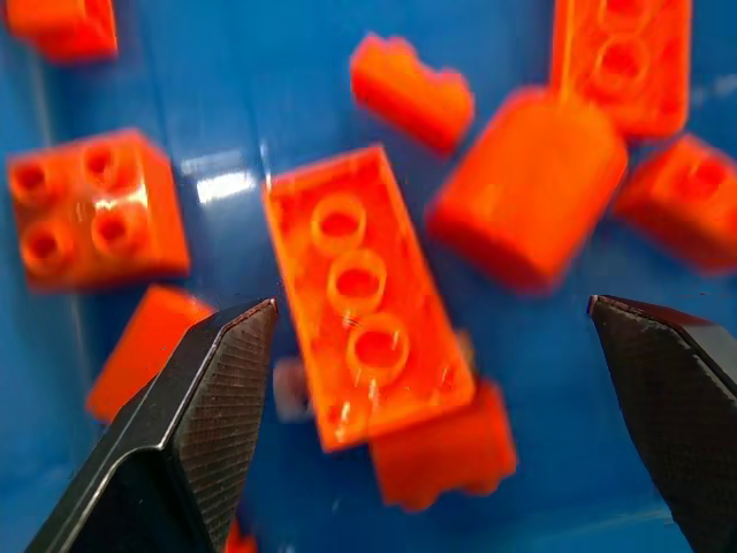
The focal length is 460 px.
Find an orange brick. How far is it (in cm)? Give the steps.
Location: (385, 365)
Edge pixels: (314, 166), (402, 427)
Span in the image = sqrt((402 - 314)**2 + (427 - 166)**2) = 275 px
Actual span ~ 6.0 cm
Distance from the camera = focal length * actual span / span in the image = 460 * 6.0 / 275 = 10.0 cm
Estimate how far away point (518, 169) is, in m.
0.098
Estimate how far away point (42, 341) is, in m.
0.107
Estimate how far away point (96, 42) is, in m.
0.123
